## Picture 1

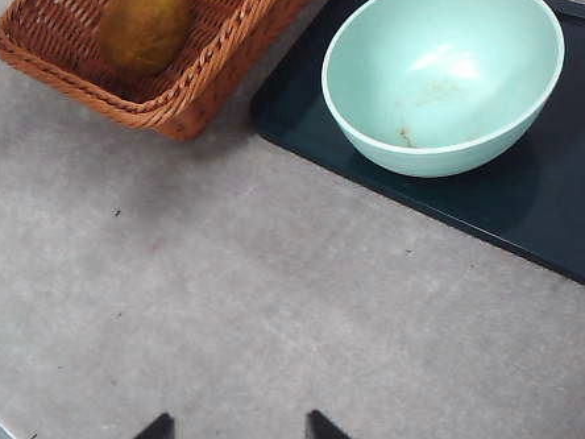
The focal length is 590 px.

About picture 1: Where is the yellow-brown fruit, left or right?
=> left
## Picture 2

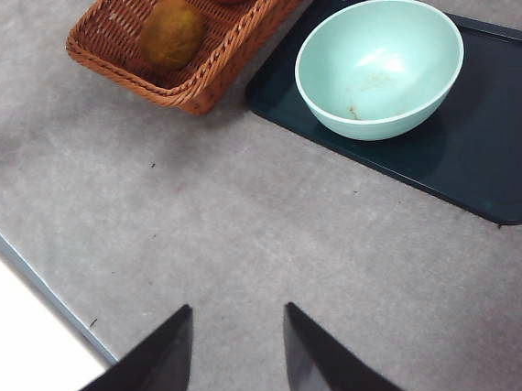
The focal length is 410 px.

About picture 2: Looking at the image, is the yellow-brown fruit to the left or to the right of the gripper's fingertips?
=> left
